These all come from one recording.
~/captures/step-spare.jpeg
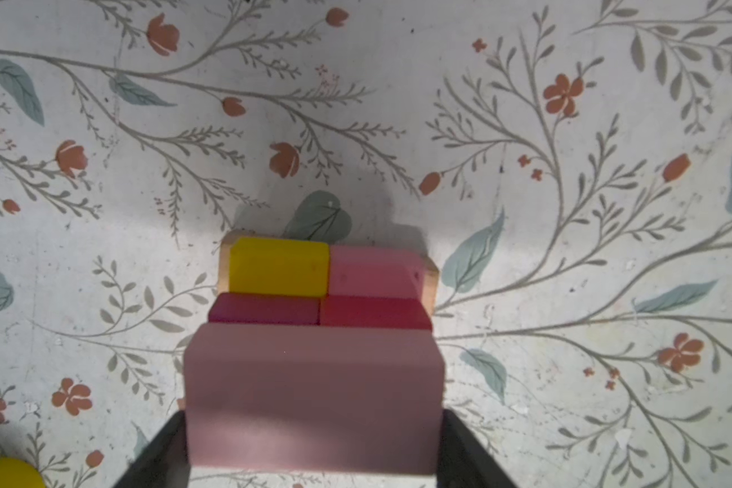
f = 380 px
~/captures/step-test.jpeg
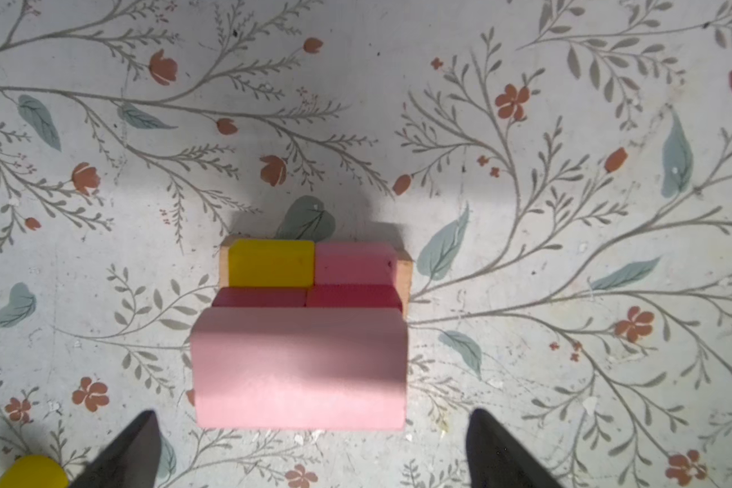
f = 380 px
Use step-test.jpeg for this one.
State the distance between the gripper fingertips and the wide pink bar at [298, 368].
0.6 inches
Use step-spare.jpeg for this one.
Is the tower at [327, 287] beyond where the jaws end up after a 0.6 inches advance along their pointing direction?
yes
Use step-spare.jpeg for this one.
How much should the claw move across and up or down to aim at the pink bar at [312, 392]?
0.0 inches to the right and 0.6 inches up
